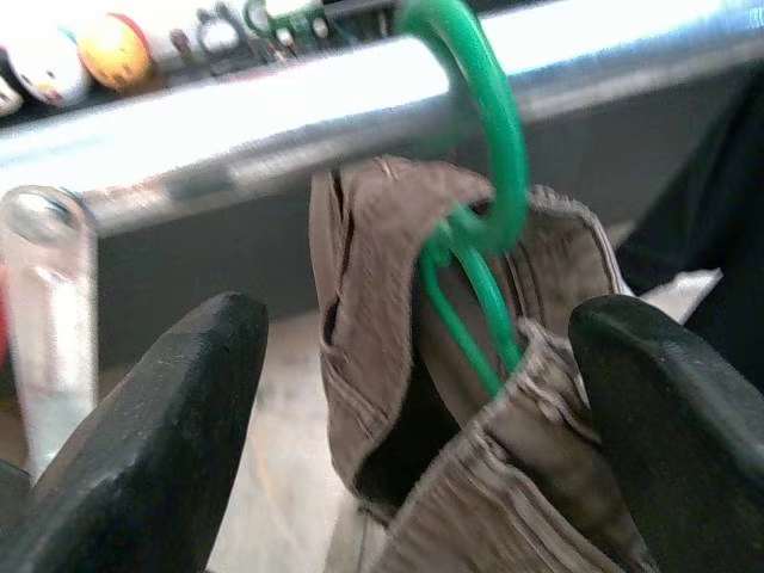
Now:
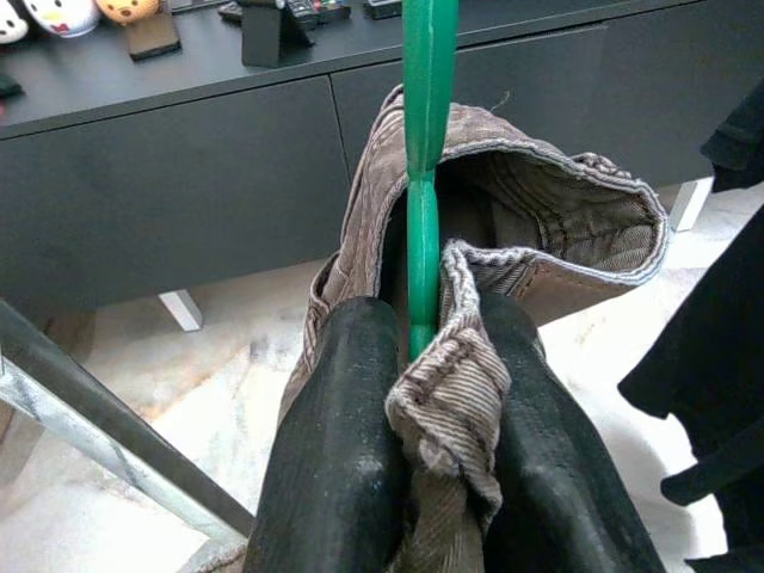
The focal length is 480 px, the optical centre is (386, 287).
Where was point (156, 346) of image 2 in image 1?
hidden
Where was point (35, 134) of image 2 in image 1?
hidden
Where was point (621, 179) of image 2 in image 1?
moved
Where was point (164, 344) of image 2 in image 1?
hidden
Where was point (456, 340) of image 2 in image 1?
moved
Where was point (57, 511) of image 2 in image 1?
out of view
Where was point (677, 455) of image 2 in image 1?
hidden
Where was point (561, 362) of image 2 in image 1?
hidden
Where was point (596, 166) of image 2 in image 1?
moved
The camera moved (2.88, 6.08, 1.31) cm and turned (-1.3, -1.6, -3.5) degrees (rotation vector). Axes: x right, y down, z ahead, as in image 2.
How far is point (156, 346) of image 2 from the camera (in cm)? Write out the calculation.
Same point in image 1: hidden, so can't triangulate
Estimated depth ≈ 98.4 cm
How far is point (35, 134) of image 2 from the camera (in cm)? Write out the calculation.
Same point in image 1: hidden, so can't triangulate
Estimated depth ≈ 57.5 cm
